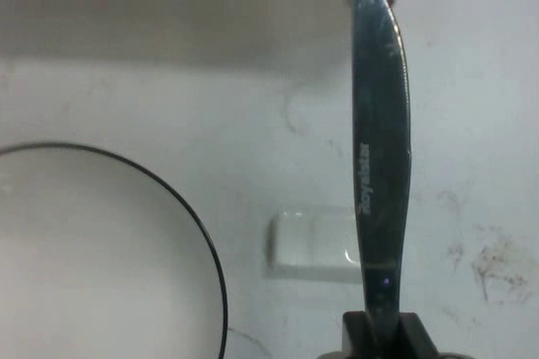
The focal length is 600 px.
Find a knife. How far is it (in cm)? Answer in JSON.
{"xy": [382, 153], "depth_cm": 16.6}
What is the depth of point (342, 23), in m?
0.347
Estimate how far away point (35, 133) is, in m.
0.332
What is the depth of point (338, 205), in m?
0.332
